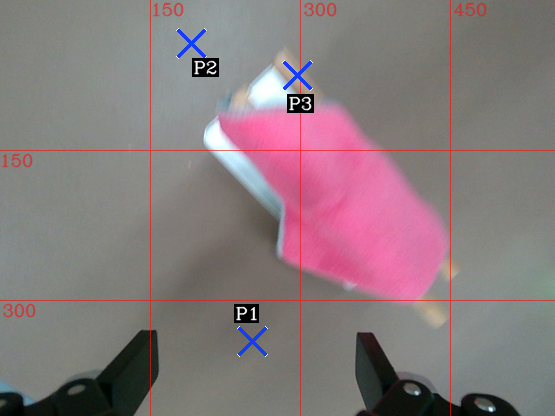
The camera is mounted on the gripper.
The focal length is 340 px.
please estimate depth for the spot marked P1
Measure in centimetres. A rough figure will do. 38
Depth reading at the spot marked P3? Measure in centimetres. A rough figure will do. 23
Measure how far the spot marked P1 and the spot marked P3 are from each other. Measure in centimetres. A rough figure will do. 29
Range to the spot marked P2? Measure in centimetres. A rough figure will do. 30
